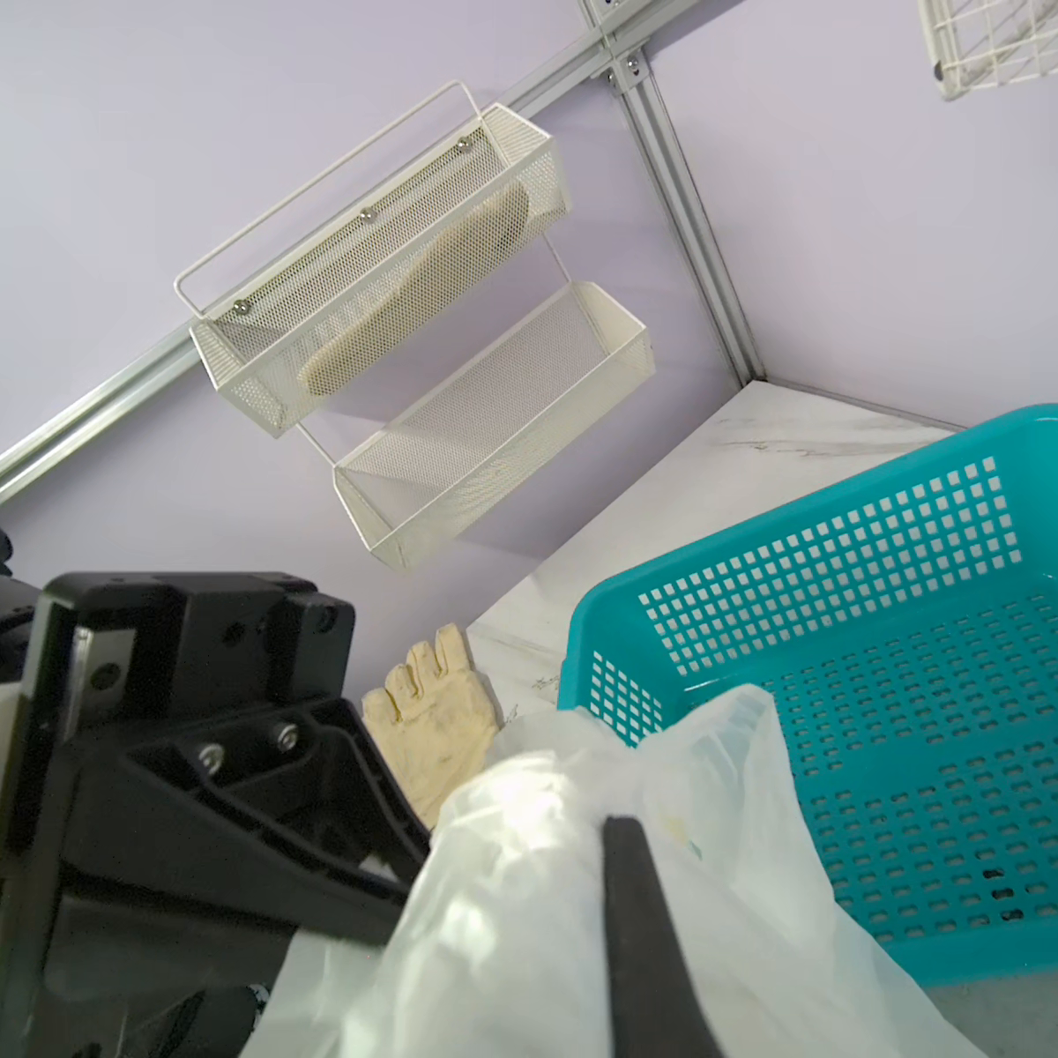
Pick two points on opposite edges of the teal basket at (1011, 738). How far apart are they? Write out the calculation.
Real size: about 27.0 cm
Edges: (970, 430), (1042, 968)
Size in pixels = sqrt((1042 - 970)^2 + (968 - 430)^2) = 543 px
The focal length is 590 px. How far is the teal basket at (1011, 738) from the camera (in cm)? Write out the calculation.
Depth = focal length * real size / size in pixels = 590 * 27.0 / 543 = 29.3 cm
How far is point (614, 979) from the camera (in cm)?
6.4
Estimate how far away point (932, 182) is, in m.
0.432
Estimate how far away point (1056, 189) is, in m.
0.365
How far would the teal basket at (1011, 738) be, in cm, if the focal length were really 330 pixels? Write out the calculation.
Depth = focal length * real size / size in pixels = 330 * 27.0 / 543 = 16.4 cm
